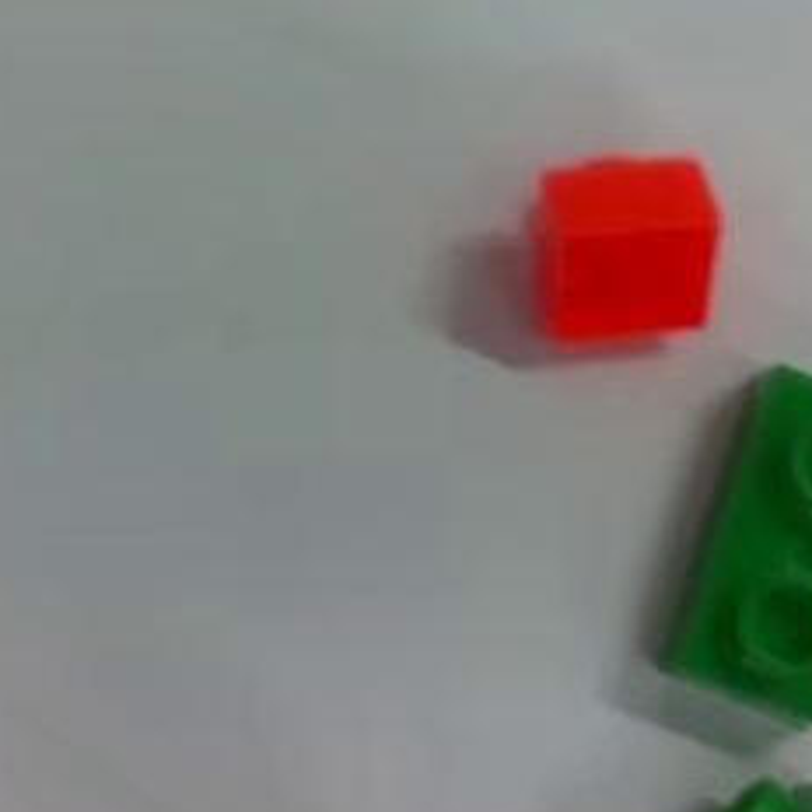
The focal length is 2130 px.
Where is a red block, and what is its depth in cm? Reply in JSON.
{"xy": [624, 222], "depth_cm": 20.3}
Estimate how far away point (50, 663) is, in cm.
20.9
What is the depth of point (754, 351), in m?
0.21
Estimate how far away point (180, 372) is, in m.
0.21
